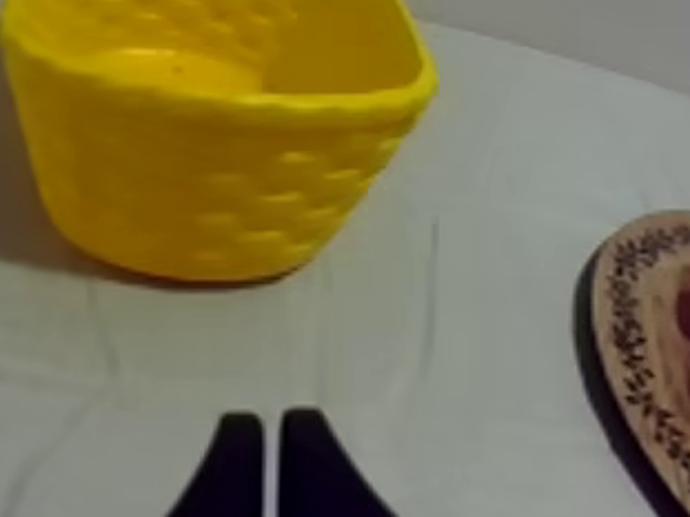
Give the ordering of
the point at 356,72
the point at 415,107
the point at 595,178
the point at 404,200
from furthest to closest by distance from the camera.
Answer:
1. the point at 595,178
2. the point at 404,200
3. the point at 356,72
4. the point at 415,107

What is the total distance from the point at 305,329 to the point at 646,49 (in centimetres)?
49.6

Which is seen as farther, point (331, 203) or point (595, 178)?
point (595, 178)

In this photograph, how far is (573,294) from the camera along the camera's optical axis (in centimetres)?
48.6

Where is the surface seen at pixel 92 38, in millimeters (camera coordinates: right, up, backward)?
(-152, 134, -494)

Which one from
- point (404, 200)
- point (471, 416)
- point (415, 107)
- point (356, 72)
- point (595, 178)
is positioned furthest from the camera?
point (595, 178)

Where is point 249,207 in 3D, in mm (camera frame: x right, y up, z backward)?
(-40, 21, -358)

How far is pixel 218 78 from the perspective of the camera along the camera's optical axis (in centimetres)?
52.9

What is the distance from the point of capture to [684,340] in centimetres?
47.4

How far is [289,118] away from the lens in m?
0.323

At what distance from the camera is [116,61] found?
508 mm

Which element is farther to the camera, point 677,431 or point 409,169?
point 409,169

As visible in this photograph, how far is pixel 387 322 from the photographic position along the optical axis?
423 millimetres

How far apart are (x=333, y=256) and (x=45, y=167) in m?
0.160

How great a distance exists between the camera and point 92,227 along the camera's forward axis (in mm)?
366

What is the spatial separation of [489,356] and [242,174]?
0.164 m

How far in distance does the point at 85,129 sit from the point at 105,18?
0.202 metres

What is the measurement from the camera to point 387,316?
425 mm

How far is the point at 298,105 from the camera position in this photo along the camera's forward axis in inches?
12.67

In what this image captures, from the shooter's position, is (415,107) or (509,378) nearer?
(415,107)

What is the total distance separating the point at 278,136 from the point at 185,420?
120 mm

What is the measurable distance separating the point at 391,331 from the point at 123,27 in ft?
0.832

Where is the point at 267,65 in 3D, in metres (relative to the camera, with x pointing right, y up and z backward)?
(-0.048, 0.122, -0.534)
